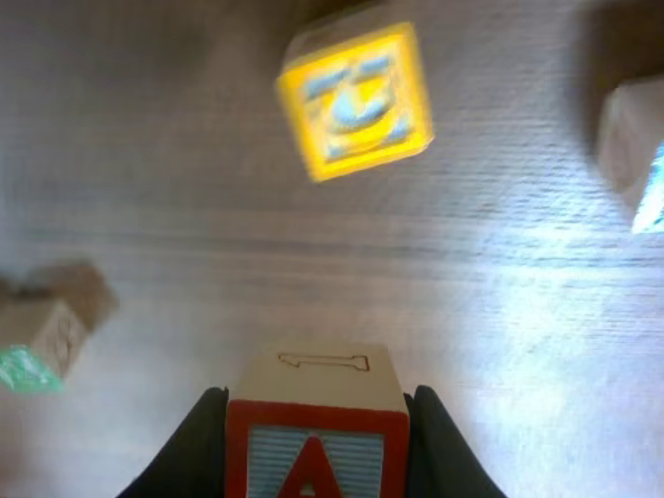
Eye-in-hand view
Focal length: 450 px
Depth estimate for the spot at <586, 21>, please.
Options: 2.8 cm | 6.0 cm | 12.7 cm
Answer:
12.7 cm
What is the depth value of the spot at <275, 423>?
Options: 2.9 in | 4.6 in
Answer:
2.9 in
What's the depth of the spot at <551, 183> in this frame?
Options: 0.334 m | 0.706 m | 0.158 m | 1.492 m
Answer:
0.158 m
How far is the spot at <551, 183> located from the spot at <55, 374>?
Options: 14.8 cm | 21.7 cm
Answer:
21.7 cm
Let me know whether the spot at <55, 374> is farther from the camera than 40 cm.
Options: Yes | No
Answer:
No
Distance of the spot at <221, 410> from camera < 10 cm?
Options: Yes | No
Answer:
Yes
